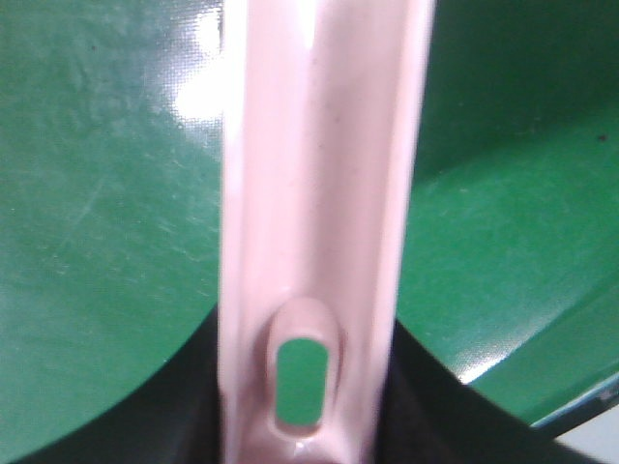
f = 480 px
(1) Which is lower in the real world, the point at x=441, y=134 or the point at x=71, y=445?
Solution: point at x=441, y=134
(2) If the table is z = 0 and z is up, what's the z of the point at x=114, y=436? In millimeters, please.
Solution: 119
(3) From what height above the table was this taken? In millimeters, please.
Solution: 152
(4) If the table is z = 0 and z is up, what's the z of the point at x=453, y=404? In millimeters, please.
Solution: 105
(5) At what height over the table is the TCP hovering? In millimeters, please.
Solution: 69
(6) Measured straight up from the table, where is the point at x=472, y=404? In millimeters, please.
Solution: 104
